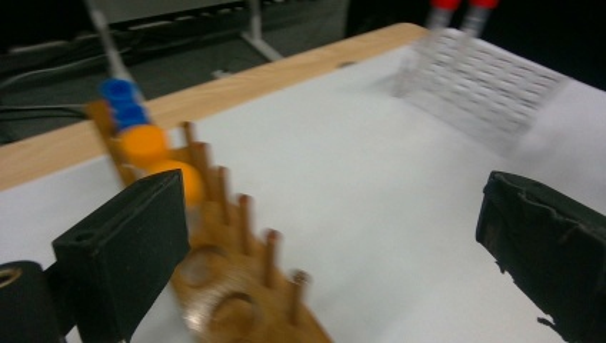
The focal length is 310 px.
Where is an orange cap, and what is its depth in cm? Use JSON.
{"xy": [143, 142], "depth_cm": 14.5}
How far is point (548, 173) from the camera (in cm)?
33.4
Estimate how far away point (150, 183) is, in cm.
7.7
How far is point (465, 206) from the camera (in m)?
0.295
